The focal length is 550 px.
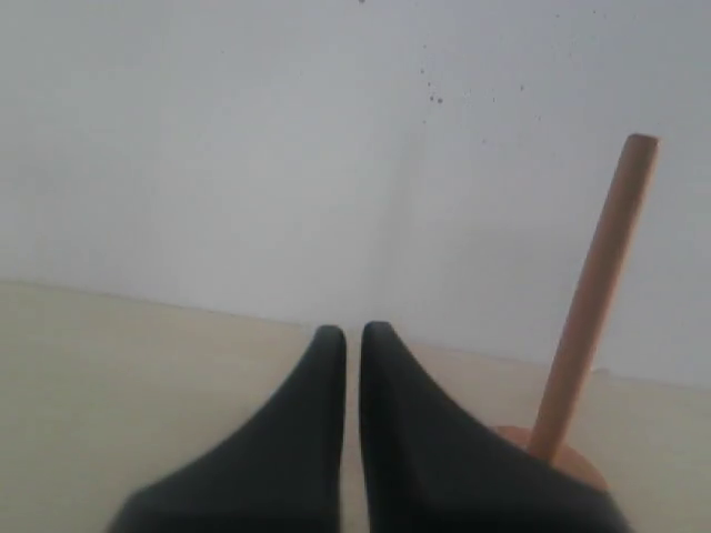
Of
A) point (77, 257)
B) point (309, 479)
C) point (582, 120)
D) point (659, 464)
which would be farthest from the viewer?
point (77, 257)

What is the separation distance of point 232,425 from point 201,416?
31 mm

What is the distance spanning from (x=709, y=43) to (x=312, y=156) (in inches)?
17.74

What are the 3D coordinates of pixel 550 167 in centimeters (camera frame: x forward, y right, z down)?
(64.6, 23.2, -8.8)

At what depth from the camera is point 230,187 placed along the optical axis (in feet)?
2.19

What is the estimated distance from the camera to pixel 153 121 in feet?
2.12

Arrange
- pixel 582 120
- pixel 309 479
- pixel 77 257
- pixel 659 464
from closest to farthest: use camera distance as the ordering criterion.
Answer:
pixel 309 479, pixel 659 464, pixel 582 120, pixel 77 257

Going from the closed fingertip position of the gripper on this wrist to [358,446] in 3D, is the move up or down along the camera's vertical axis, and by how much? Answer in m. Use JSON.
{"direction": "down", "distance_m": 0.159}

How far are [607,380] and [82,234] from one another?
2.301ft

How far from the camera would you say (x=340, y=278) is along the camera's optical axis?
0.71 meters

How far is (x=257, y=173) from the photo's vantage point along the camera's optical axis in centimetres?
66.1

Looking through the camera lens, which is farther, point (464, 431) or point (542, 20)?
point (542, 20)

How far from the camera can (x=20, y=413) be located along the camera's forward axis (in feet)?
1.57

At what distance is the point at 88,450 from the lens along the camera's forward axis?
450mm

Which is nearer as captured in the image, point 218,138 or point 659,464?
point 659,464

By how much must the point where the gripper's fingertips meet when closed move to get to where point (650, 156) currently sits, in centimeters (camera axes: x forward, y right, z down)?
(28.2, 21.4, -9.4)

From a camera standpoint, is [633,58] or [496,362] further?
[496,362]

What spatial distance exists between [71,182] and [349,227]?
1.129ft

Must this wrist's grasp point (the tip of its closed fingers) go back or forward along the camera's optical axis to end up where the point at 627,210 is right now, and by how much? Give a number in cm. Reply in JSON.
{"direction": "forward", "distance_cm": 29.1}

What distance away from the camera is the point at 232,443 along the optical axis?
71 mm

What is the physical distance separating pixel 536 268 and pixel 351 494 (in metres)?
0.38

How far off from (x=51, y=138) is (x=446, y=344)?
55.5cm

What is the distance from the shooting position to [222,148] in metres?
0.65

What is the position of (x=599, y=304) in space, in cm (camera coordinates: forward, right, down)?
(42.2, 18.8, 4.8)

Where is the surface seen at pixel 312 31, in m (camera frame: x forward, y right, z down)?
(0.607, -0.045, -0.232)

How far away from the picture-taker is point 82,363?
568 millimetres

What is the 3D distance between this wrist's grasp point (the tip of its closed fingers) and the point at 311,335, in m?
0.60
